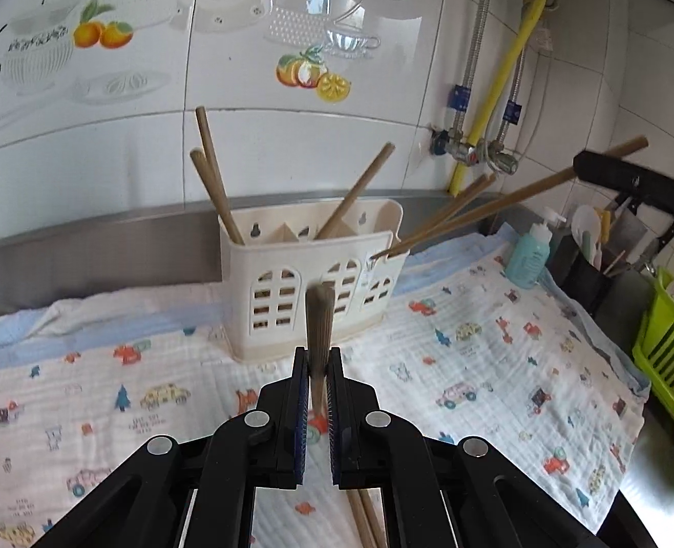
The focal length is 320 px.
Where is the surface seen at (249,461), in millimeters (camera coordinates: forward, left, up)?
(65, 21, -46)

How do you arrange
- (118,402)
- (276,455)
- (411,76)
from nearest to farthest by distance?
(276,455)
(118,402)
(411,76)

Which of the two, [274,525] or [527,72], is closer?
[274,525]

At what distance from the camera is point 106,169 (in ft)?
0.834

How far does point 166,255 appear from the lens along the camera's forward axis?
0.323 meters

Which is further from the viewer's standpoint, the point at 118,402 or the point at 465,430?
the point at 465,430

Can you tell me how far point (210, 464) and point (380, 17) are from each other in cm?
44.8

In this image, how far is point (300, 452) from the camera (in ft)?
0.236

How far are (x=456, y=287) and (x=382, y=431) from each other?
455 mm

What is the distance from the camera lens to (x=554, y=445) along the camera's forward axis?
0.263m

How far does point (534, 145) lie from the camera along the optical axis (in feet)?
1.790

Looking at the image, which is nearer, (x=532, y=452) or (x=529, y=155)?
(x=532, y=452)

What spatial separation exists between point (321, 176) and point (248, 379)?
0.880 ft

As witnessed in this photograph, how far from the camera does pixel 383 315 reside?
387 mm

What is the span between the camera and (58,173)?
22.1 cm

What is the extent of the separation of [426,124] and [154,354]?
483mm

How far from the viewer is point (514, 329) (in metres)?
0.428

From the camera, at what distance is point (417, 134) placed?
0.442 meters

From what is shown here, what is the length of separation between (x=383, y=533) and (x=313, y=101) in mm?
441

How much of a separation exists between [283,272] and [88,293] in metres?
0.253

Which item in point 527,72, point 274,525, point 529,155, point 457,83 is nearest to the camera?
point 274,525

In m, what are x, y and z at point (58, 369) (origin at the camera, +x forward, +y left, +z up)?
(0.223, 0.291, -0.100)

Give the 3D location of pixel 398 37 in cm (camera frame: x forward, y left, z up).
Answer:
(32.7, -8.7, 31.3)
